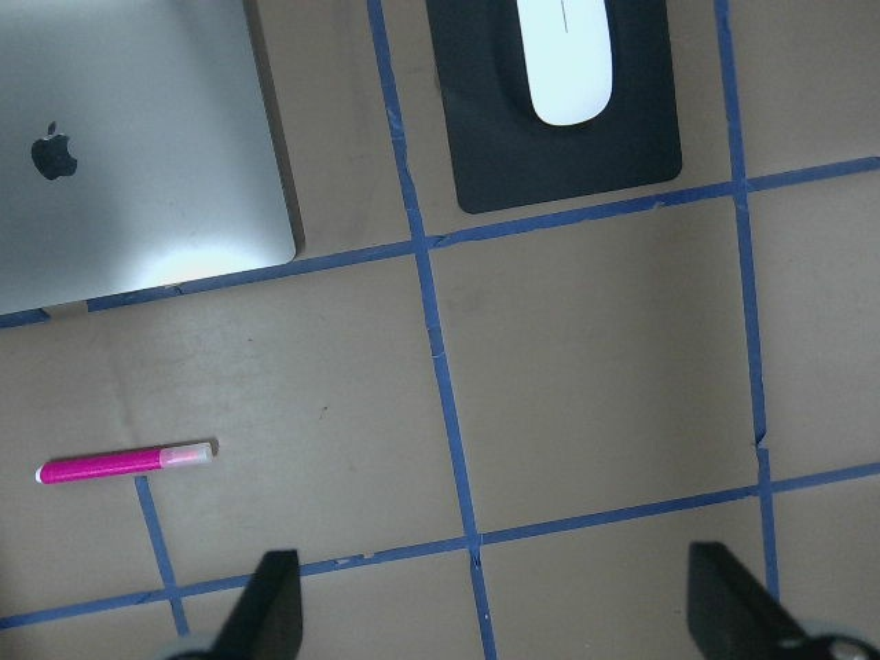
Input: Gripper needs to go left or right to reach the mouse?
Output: Right.
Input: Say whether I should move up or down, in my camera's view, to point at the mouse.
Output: Up.
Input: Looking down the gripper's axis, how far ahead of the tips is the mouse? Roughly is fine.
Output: About 306 millimetres.
